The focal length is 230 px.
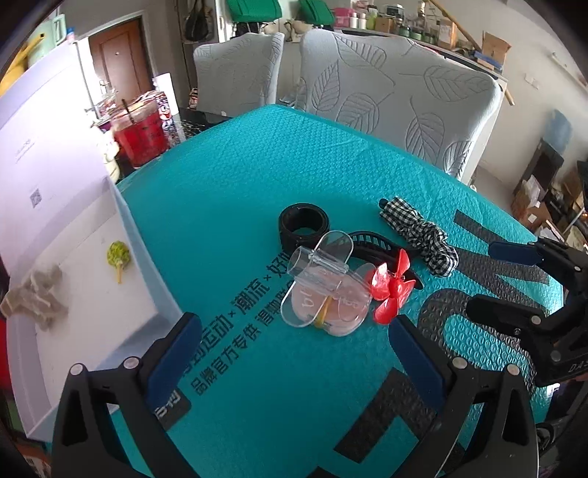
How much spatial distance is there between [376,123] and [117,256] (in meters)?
0.480

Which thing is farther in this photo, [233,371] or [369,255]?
[369,255]

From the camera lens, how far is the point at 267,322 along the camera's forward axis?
6.04 inches

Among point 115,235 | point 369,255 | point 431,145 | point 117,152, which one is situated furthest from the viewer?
point 431,145

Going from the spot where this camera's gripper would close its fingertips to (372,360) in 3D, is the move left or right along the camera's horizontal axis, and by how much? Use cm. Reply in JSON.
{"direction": "right", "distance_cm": 5.5}

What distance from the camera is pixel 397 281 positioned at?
0.140 meters

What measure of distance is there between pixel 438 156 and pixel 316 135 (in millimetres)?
256

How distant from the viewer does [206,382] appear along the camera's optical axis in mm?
126

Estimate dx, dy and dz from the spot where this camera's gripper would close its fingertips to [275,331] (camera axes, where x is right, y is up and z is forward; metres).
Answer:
(-0.012, -0.023, 0.019)

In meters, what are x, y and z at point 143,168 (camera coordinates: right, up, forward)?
(-0.233, 0.125, 0.279)

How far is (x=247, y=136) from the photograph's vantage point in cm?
29.8

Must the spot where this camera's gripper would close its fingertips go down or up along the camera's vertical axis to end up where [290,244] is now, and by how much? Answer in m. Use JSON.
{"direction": "up", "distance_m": 0.038}

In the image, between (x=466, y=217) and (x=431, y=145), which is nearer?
(x=466, y=217)

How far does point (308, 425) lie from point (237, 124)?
38.4 cm

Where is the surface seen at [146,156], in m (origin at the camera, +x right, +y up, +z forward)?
(-0.239, 0.149, 0.288)

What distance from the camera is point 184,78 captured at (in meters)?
2.038

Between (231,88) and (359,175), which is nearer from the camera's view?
(359,175)

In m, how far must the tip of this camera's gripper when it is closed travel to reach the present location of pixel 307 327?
0.030

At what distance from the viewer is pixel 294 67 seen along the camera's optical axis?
1539 mm

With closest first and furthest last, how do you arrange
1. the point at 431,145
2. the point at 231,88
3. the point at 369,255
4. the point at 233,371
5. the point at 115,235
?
the point at 233,371, the point at 369,255, the point at 115,235, the point at 431,145, the point at 231,88

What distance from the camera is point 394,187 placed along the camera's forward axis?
0.236 metres

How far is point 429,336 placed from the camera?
0.139 meters

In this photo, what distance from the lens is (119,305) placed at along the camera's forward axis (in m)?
0.155

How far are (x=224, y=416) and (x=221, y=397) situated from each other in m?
0.014

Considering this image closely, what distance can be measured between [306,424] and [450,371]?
97mm

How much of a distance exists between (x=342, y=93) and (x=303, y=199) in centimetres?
34.0

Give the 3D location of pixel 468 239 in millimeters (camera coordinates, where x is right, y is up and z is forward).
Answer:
(190, 10, 190)
